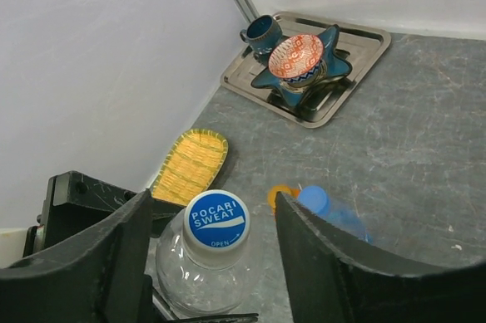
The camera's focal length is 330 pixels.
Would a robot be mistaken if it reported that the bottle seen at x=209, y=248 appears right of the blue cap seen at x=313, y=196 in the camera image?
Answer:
Yes
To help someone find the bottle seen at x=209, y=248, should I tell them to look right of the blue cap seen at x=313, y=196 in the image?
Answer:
No
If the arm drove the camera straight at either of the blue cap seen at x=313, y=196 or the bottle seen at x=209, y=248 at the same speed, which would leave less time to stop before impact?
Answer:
The bottle
